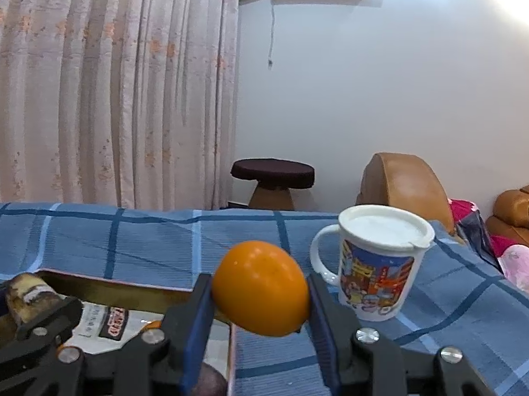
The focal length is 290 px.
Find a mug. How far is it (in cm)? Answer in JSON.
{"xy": [385, 243], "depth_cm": 23.0}
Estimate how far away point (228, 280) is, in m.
0.103
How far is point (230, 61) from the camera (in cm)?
222.5
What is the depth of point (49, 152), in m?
1.010
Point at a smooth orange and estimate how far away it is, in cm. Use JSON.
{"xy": [260, 287], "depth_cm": 10.0}
